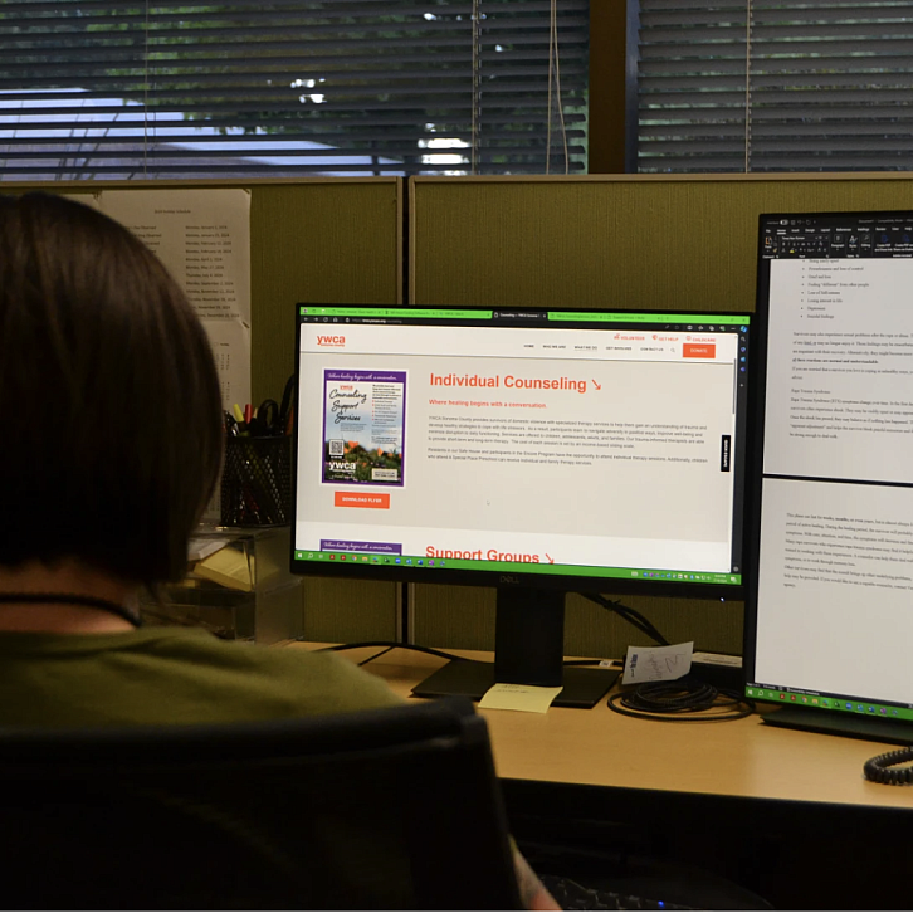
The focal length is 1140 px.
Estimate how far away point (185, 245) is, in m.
1.617
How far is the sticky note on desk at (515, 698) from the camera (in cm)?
133.8
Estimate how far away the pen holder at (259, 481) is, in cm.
153.7
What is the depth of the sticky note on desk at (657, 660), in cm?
137.4
